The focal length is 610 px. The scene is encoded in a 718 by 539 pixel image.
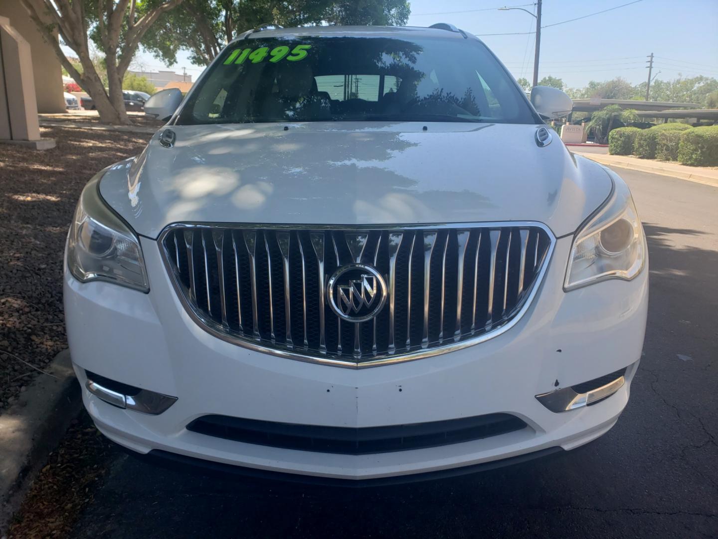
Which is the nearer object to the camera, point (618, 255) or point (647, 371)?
point (618, 255)

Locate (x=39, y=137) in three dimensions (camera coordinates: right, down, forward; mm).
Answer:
(-6116, -2522, 11586)

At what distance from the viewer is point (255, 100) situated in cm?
349

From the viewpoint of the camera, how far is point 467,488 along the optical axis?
2.53 m

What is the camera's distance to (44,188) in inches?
299

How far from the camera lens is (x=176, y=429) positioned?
2006 mm

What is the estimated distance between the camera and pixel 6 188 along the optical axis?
730 cm

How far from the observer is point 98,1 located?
68.0 ft

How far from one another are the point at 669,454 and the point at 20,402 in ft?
9.84

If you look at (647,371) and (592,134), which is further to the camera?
(592,134)

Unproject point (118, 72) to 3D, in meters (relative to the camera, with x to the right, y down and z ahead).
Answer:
(-7.89, -6.46, 19.91)

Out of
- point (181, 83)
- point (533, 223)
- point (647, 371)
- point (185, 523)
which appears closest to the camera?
point (533, 223)

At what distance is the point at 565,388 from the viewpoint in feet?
6.56

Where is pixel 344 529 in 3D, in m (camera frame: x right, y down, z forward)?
(-0.06, 0.98, 2.29)

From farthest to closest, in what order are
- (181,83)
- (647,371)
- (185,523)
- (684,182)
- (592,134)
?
(181,83)
(592,134)
(684,182)
(647,371)
(185,523)

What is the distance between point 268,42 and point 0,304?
2.41 m

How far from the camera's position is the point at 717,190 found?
1277 cm

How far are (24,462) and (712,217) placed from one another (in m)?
9.53

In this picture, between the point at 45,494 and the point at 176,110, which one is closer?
the point at 45,494

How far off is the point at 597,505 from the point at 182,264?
1847 millimetres

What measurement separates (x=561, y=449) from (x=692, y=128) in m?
20.7

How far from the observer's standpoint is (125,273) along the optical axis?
2072mm

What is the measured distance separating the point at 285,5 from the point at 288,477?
25.3 metres
